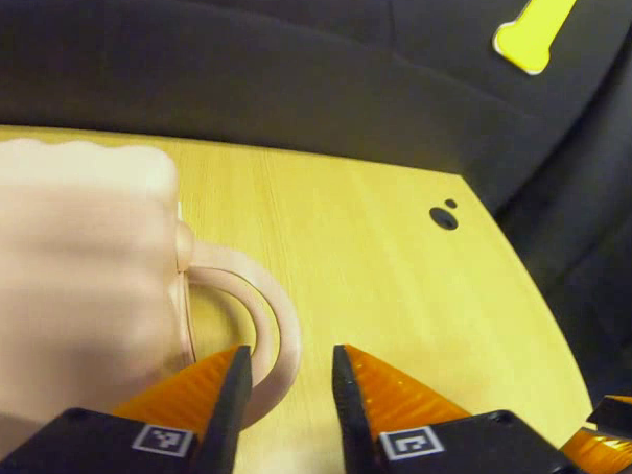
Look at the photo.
Is point (350, 163) nearer to the camera than point (394, 231), or the other way round? Between point (394, 231) and point (350, 163), the one more in the foreground is point (394, 231).
Is point (320, 207) nearer to the camera than point (558, 199), or the other way round? Between point (558, 199) and point (320, 207), the one more in the foreground is point (320, 207).
Is point (379, 158) nearer to the camera than point (493, 357), or the other way round? Between point (493, 357) and point (379, 158), the one more in the foreground is point (493, 357).
Estimate the camera's range to point (369, 326). Answer in centimeters. Point (369, 326) is at a depth of 35.6 centimeters.
